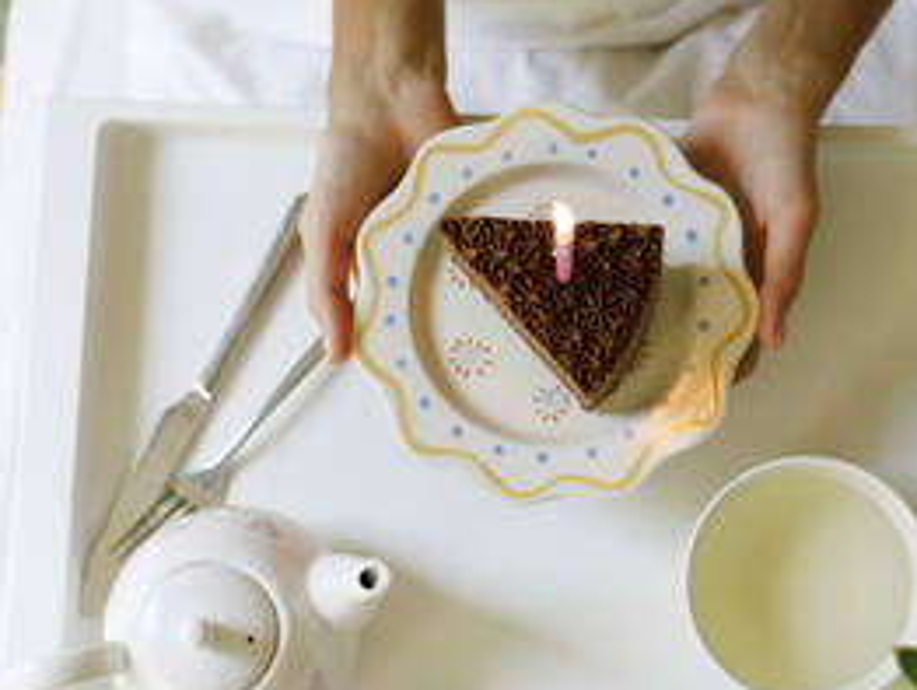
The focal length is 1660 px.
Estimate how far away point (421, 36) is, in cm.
86.3
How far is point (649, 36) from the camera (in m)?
0.996
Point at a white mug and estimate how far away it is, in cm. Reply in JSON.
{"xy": [806, 590], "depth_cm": 75.9}
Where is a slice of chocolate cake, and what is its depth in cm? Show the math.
Pixel: (575, 306)
Edge pixels: (442, 222), (642, 334)
Apparent size = √((642 − 442)² + (334 − 222)²) = 229 px
True size ≈ 10.3 cm
Depth = focal length × true size / apparent size = 1660 × 10.3 / 229 = 74.7 cm
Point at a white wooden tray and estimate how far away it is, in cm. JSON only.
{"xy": [561, 593], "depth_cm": 80.6}
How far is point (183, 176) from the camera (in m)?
0.849
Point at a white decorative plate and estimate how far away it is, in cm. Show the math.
Pixel: (491, 362)
Edge pixels: (358, 327), (750, 285)
Apparent size = √((750 − 358)² + (327 − 285)²) = 394 px
True size ≈ 18.1 cm
Depth = focal length × true size / apparent size = 1660 × 18.1 / 394 = 76.3 cm
